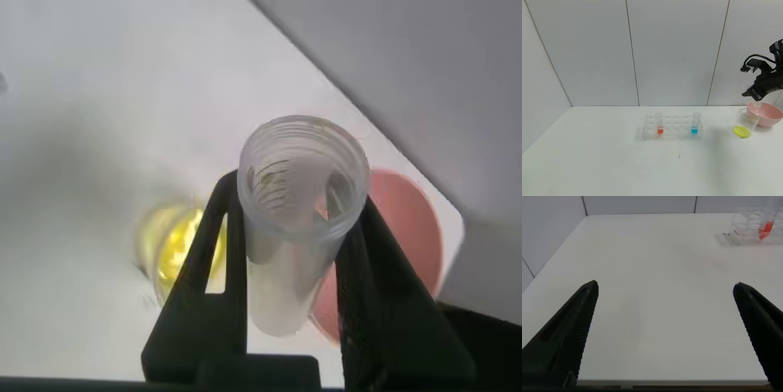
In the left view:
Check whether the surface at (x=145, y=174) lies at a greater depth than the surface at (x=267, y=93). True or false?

False.

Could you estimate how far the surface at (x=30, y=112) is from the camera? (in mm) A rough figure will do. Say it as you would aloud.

Two hundred fifty-one millimetres.

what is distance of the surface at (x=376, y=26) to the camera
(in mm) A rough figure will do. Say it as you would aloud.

Two hundred seventy-six millimetres.

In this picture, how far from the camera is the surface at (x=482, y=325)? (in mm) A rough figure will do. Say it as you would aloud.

Seven hundred ninety-one millimetres.

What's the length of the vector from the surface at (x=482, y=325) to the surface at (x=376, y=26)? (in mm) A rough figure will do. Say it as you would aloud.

Seven hundred eighty-three millimetres.

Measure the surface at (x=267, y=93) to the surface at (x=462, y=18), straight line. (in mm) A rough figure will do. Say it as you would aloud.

One hundred sixty millimetres.

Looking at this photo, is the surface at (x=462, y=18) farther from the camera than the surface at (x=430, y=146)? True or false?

False.

